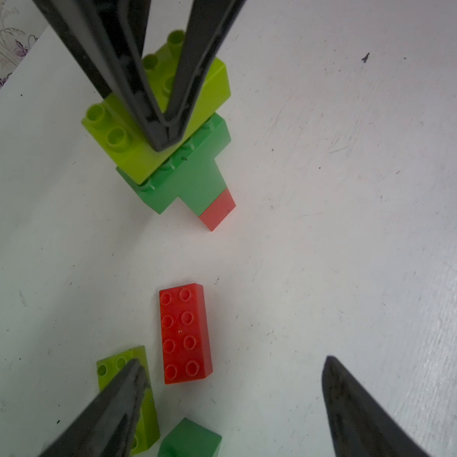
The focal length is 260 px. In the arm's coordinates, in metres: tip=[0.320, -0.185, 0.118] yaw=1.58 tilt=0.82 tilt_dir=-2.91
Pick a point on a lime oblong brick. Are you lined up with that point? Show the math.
Lime oblong brick: pixel (110, 124)
Spot straight below the gripper: (268, 342)
Offset right in the picture: about -0.039 m
Offset up in the picture: about 0.082 m
Picture right, in the arm's axes = (cos(yaw), sin(yaw)) = (cos(1.58), sin(1.58)) = (-0.009, 1.000)
Picture up, in the arm's axes = (-sin(yaw), cos(yaw)) = (-1.000, -0.009)
Move = offset right * picture right + offset up * picture up = -0.039 * (-0.009, 1.000) + 0.082 * (-1.000, -0.009) = (-0.082, -0.040) m
Goal = tip + move = (0.320, -0.185) + (-0.082, -0.040) = (0.238, -0.225) m
Distance to move = sqrt((-0.082)^2 + (-0.040)^2) = 0.091 m
Lined up (within 0.02 m)? 0.091 >= 0.02, so no
